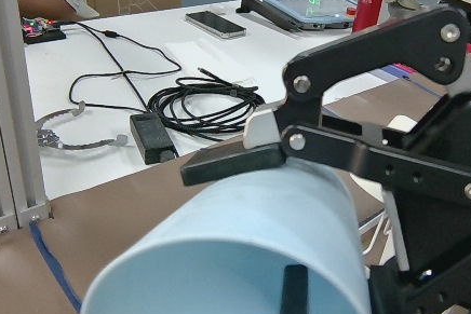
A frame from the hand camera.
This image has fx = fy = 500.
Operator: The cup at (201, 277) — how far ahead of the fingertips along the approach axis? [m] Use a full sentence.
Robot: The forward distance from the fingertips along the tool axis to the cup at (201, 277) is 0.013 m.
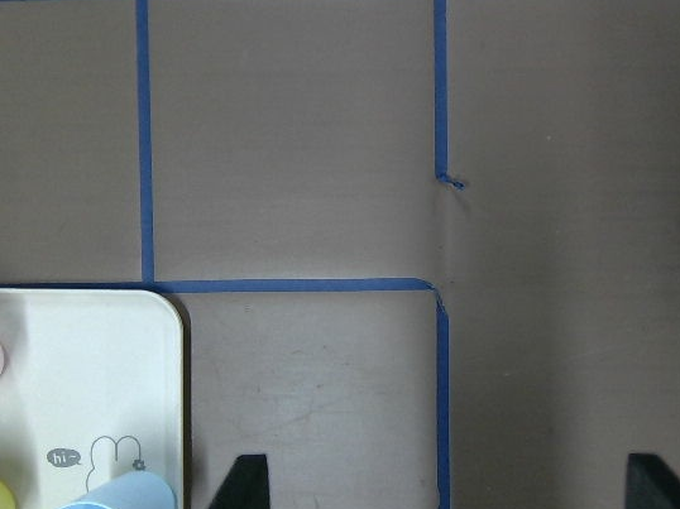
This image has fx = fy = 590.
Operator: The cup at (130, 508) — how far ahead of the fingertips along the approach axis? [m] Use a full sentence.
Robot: The forward distance from the fingertips along the tool axis to the cup at (130, 508) is 0.239 m.
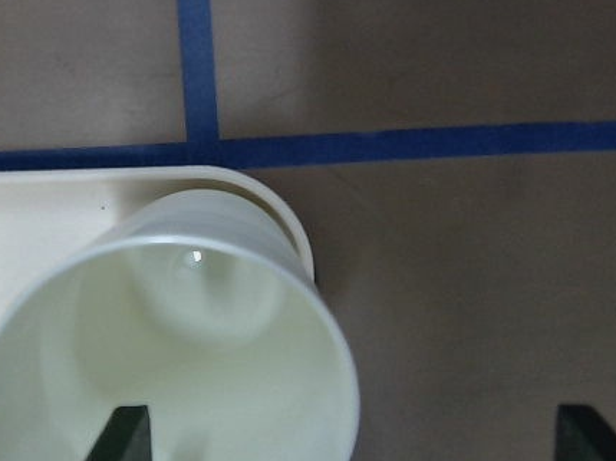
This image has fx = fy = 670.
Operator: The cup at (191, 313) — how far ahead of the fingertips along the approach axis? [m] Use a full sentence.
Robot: The forward distance from the fingertips along the tool axis to the cup at (191, 313) is 0.060 m.
